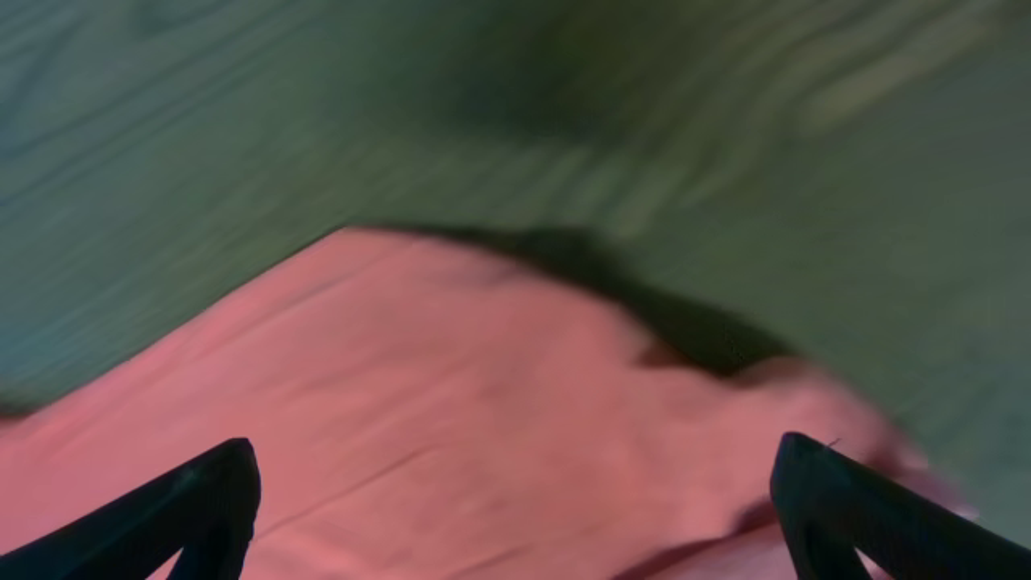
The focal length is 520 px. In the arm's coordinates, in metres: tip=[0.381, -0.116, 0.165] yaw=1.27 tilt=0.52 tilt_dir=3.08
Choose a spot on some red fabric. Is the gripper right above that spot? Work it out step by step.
Red fabric: at (485, 448)
Going straight down, the gripper lands at: (558, 383)
Error right in the image ≈ -0.038 m
Error up in the image ≈ -0.035 m
Image right, in the arm's axes = (cos(yaw), sin(yaw)) = (cos(1.27), sin(1.27)) = (0.296, 0.955)
Image up, in the arm's axes = (-sin(yaw), cos(yaw)) = (-0.955, 0.296)
Move = error right × image right + error up × image up = -0.038 × (0.296, 0.955) + (-0.035) × (-0.955, 0.296) = (0.022, -0.047) m
Goal = tip + move = (0.381, -0.116) + (0.022, -0.047) = (0.403, -0.163) m
Distance to move = √(0.022² + (-0.047)²) = 0.052 m
Lined up (within 0.02 m)? 0.052 ≥ 0.02, so no
